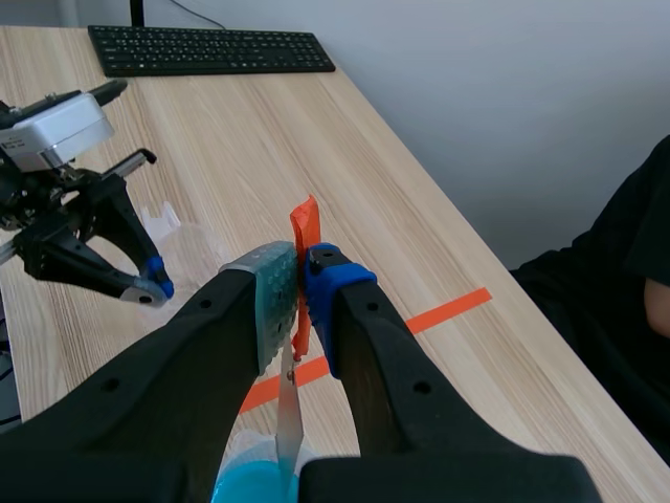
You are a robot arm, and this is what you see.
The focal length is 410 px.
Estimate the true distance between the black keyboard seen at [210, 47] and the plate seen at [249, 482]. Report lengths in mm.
The real-world distance between the black keyboard seen at [210, 47] and the plate seen at [249, 482] is approximately 673 millimetres.
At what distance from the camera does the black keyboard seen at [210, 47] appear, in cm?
The black keyboard seen at [210, 47] is at a depth of 70.4 centimetres.
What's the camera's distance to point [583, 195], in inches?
Relative to the camera, point [583, 195] sits at a depth of 38.8 inches.
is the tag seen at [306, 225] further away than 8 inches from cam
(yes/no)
no
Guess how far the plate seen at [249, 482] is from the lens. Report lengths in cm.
The plate seen at [249, 482] sits 33.1 centimetres from the camera.
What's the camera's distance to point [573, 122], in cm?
Seen from the camera, point [573, 122] lies at a depth of 86.8 centimetres.
